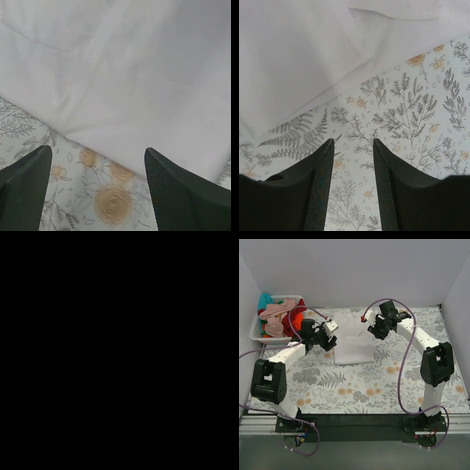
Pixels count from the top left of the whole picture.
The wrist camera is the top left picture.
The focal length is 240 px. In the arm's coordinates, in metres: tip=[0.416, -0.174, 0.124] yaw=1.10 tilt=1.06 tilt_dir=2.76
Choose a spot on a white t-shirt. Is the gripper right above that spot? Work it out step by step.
White t-shirt: at (109, 60)
Spot straight below the gripper: (112, 157)
Error right in the image ≈ -0.004 m
Error up in the image ≈ 0.109 m
Image right, in the arm's axes = (cos(yaw), sin(yaw)) = (cos(1.10), sin(1.10)) = (0.454, 0.891)
Image up, in the arm's axes = (-sin(yaw), cos(yaw)) = (-0.891, 0.454)
Move = error right × image right + error up × image up = -0.004 × (0.454, 0.891) + 0.109 × (-0.891, 0.454) = (-0.099, 0.046) m
Goal = tip + move = (0.416, -0.174) + (-0.099, 0.046) = (0.317, -0.128) m
Length of the move = √((-0.099)² + 0.046²) = 0.109 m
Lined up (within 0.02 m)? 0.109 ≥ 0.02, so no
